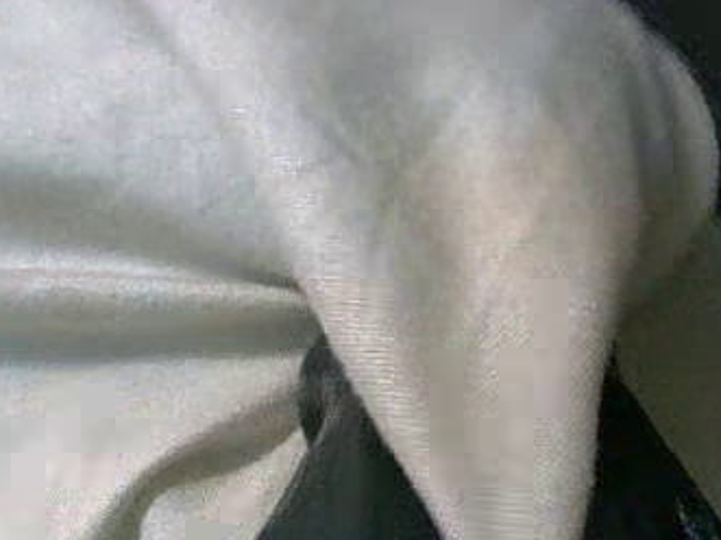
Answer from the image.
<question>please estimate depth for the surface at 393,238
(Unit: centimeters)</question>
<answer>about 7.4 cm</answer>
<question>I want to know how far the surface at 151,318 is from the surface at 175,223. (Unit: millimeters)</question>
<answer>about 11 mm</answer>
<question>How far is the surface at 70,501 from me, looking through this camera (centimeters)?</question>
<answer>about 9.4 cm</answer>
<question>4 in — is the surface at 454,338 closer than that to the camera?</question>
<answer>yes</answer>
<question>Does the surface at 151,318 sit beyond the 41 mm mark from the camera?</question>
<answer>yes</answer>
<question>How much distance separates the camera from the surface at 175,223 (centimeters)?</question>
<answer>about 9.8 cm</answer>
